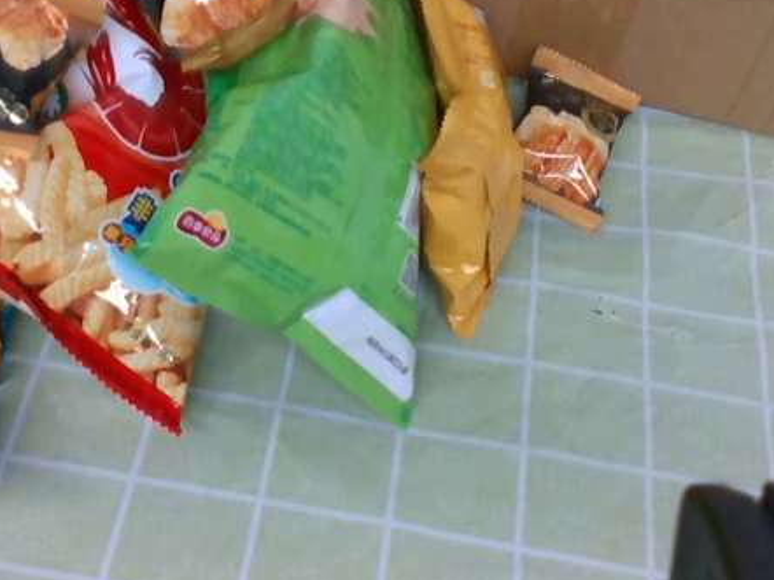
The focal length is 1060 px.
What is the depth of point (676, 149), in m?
0.500
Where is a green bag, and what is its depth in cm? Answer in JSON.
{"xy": [289, 219], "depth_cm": 35.3}
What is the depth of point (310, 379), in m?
0.415
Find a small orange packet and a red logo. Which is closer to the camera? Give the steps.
Small orange packet: at (471, 202), depth ≈ 39.7 cm
Red logo: at (207, 228), depth ≈ 33.7 cm
Comparison: 33.7 < 39.7
Closer to the camera: red logo
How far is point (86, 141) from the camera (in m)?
0.370
